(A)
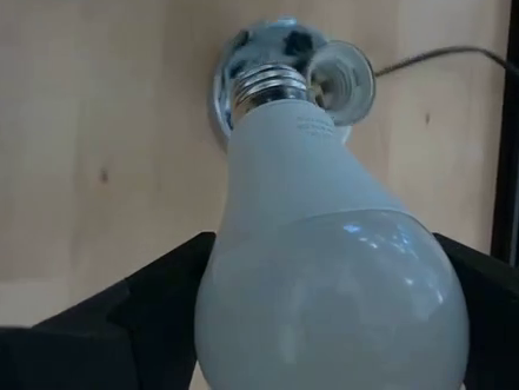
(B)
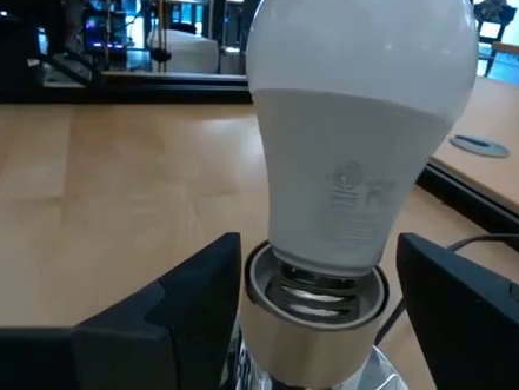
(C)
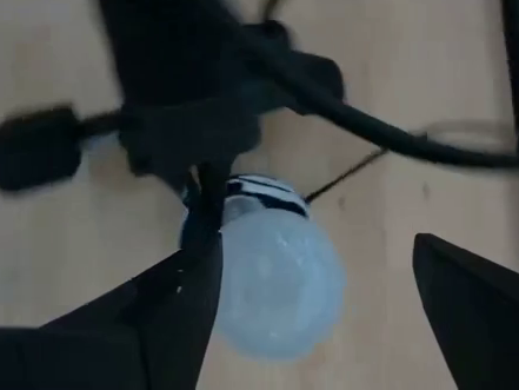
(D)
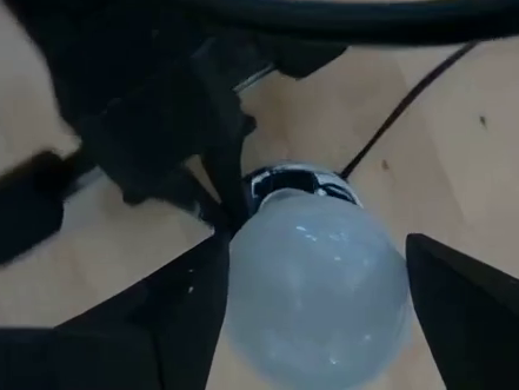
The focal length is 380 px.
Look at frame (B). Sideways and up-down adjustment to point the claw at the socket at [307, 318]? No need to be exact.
0 centimetres to the left, then 1 centimetre down
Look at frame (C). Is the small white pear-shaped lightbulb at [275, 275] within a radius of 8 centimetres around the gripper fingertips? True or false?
True
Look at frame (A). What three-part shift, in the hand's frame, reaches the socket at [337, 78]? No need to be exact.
2 centimetres to the right, then 4 centimetres up, then 10 centimetres forward
